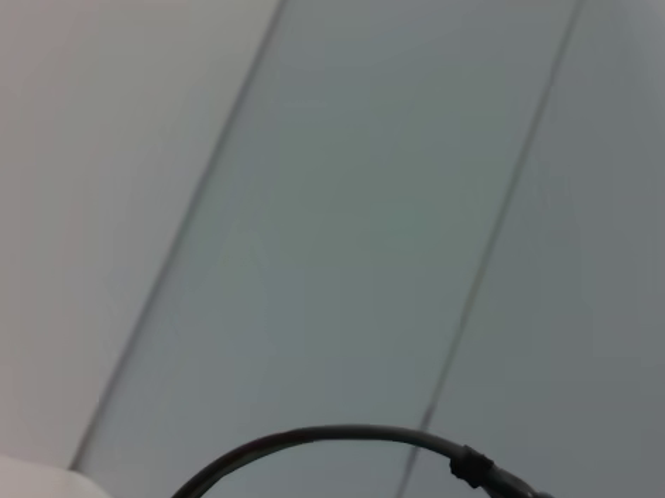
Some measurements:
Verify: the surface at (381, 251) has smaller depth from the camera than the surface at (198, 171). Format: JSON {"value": true}
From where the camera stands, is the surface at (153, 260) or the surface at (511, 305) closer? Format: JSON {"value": "surface at (511, 305)"}
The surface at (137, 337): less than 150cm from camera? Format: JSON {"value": true}
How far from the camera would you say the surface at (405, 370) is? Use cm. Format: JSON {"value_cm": 67.8}
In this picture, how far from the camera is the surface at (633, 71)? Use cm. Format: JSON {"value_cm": 61.6}
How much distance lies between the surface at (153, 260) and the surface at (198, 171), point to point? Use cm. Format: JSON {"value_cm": 10.6}
